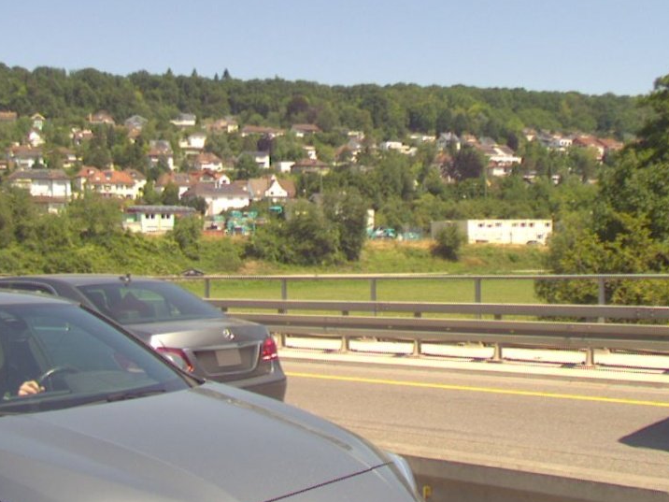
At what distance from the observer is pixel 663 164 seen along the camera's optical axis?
158ft

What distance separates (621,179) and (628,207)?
2126 millimetres

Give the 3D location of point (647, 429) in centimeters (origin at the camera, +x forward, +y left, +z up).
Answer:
(880, -278, -156)

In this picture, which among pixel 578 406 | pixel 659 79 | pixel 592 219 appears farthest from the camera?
pixel 592 219

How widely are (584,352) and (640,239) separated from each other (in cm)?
3273

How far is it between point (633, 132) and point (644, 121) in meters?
1.16

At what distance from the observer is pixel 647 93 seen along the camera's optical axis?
53591mm

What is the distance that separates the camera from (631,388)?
11.8 metres

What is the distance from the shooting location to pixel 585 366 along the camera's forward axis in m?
13.1

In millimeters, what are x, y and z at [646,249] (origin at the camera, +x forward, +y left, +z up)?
(45021, -14128, 69)

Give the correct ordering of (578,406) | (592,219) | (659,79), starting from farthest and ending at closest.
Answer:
1. (592,219)
2. (659,79)
3. (578,406)

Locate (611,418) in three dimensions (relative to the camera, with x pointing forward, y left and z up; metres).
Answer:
(9.44, -2.65, -1.59)

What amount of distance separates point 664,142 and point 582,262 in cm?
701

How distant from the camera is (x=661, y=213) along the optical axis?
46.7 metres

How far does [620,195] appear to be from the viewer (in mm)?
46879

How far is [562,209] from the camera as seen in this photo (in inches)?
1863

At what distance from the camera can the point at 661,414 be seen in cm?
968

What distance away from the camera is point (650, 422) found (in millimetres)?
9233

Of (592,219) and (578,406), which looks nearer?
(578,406)

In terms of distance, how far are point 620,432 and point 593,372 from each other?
4.14 metres

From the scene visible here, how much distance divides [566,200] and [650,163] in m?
6.14
